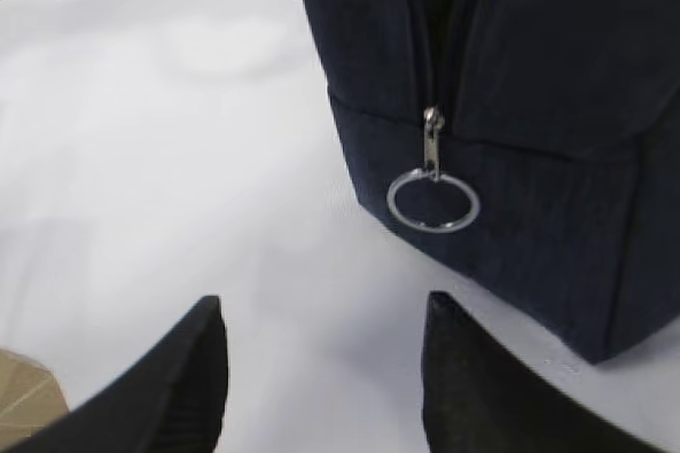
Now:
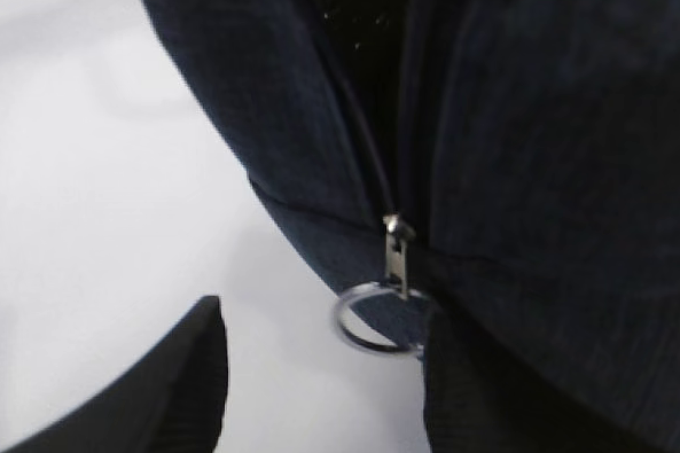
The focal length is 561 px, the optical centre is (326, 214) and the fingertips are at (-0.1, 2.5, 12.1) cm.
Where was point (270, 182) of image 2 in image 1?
[345, 92]
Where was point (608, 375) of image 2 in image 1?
[561, 228]
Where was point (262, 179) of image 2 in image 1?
[340, 90]
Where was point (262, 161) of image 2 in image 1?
[345, 71]
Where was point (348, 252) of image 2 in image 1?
[394, 146]
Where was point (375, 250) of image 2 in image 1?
[415, 141]
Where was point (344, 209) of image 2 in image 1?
[397, 108]
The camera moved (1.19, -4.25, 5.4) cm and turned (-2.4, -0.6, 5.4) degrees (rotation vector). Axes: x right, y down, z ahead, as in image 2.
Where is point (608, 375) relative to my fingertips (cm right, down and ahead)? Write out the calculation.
In image 1: (561, 228)
Lens distortion: small
Without the rotation = (561, 228) rotated by (2.4, 0.6, -5.4) degrees = (567, 182)
Disparity in y = 182 − 375 = -193 px
Pixels from centre = 182 − 214 = -32 px
Depth = (focal length × move down − pixels from centre × move ahead) / disparity = (561 × (-4.25) − (-32) × 5.4) / (-193) = (-2384.25 − (-172.8)) / (-193) = -2211.45 / (-193) = 11.5 cm
Right of the camera = (x − centre x) × depth / focal length = (608 − 326) × 11.5 / 561 = 5.8 cm
Down from the camera = (y − centre y) × depth / focal length = (375 − 214) × 11.5 / 561 = 3.3 cm
From the fingertips = (right, down, depth) − fingertips = (5.8, 3.3, 11.5) − (-0.1, 2.5, 12.1) = (5.9, 0.8, -0.6) cm
If I closed now, would that point be between the fingertips? no
